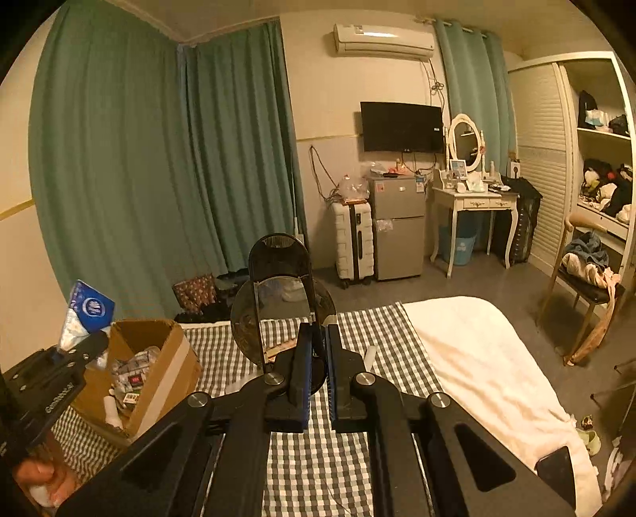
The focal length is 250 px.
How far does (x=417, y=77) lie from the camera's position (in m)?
1.528

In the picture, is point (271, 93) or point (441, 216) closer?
point (271, 93)

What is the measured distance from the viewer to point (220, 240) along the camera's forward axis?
7.049 feet

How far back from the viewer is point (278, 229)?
7.036ft

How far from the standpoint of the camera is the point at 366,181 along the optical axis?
5.664 feet

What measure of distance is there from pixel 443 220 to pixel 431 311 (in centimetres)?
170.1

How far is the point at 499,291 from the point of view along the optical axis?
1.527 m

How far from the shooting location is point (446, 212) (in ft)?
6.283

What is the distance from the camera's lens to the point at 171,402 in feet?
1.098

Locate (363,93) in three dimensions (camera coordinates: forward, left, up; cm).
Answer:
(161.6, -36.7, 141.8)

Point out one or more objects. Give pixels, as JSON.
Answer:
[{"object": "small white bottle", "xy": [111, 409]}, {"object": "small dark folding mirror", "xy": [278, 302]}]

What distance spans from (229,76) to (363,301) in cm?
220.7

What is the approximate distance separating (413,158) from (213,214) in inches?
72.04

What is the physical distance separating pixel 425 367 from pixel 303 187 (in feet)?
5.905

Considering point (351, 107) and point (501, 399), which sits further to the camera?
point (351, 107)

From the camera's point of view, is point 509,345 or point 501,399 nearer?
point 501,399

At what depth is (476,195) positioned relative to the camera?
1517 mm

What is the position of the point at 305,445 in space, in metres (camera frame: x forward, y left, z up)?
(0.328, 0.020, -0.296)
